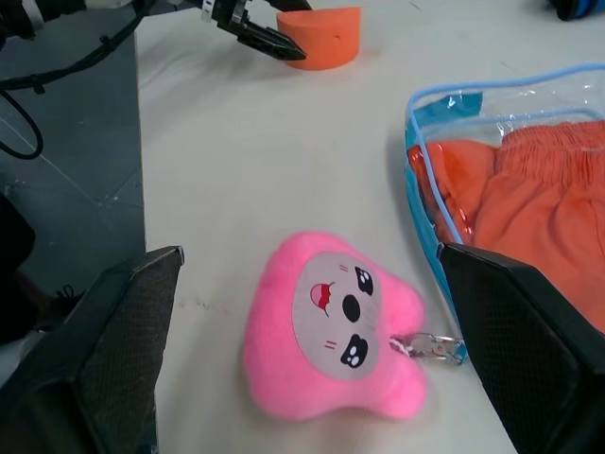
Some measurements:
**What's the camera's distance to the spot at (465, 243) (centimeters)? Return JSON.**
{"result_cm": 23}

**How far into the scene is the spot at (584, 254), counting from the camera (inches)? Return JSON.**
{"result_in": 8}

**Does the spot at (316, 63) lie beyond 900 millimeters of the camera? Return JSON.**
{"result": false}

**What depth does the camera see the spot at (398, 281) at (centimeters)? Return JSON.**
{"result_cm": 21}

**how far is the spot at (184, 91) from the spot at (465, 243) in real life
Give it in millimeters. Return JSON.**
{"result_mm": 349}

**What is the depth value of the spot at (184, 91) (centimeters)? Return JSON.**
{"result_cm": 43}

